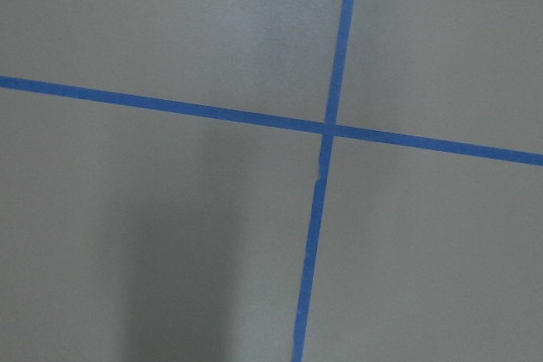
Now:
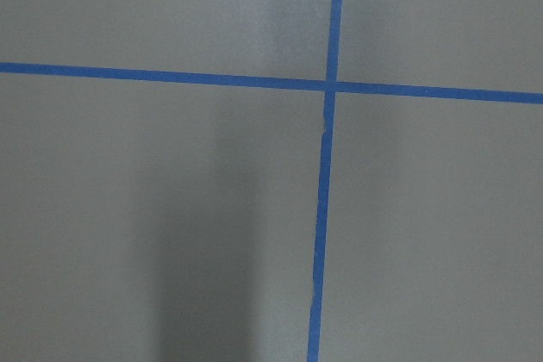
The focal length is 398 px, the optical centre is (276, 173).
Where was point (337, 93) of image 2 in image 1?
[335, 137]
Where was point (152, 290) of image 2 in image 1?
[115, 340]
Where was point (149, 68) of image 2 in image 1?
[129, 91]
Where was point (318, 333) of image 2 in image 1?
out of view
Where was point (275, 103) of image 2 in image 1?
[267, 143]
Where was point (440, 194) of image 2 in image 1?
[436, 255]
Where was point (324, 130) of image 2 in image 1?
[318, 177]
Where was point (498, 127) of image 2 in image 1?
[501, 188]
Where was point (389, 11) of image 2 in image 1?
[397, 53]
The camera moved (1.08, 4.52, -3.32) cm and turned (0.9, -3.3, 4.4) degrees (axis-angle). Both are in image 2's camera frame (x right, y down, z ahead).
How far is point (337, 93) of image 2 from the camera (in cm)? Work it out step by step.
Match in image 1: (335, 137)
Lens distortion: small
Without the rotation = (335, 137) rotated by (-0.9, 3.3, -4.4) degrees = (356, 138)
Shift in y = 138 - 93 = 45 px
Pixels from centre = 138 - 173 = -35 px
Depth = (focal length * move down - pixels from centre * move ahead) / shift = (398 * 4.52 - (-35) * (-3.32)) / 45 = (1798.96 - 116.2) / 45 = 1682.76 / 45 = 37.4 cm
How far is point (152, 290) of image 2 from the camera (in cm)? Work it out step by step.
Match in image 1: (115, 340)
Lens distortion: small
Without the rotation = (115, 340) rotated by (-0.9, 3.3, -4.4) degrees = (153, 355)
Shift in y = 355 - 290 = 65 px
Pixels from centre = 355 - 173 = 182 px
Depth = (focal length * move down - pixels from centre * move ahead) / shift = (398 * 4.52 - 182 * (-3.32)) / 65 = (1798.96 - (-604.24)) / 65 = 2403.2 / 65 = 37.0 cm
